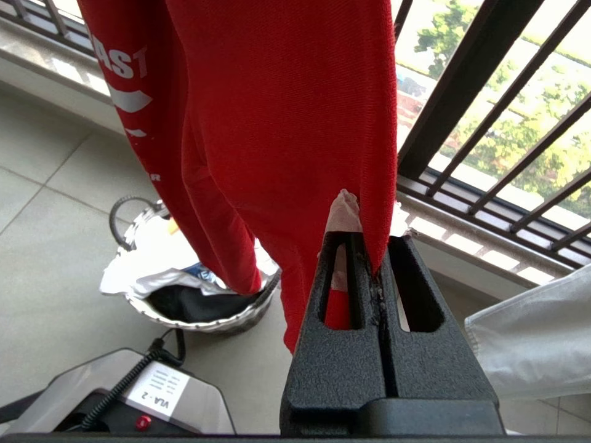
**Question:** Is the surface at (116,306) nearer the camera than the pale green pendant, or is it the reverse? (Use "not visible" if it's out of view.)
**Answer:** not visible

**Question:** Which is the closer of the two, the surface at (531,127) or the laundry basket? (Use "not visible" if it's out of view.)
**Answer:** The surface at (531,127)

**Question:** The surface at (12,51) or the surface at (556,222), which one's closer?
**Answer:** The surface at (556,222)

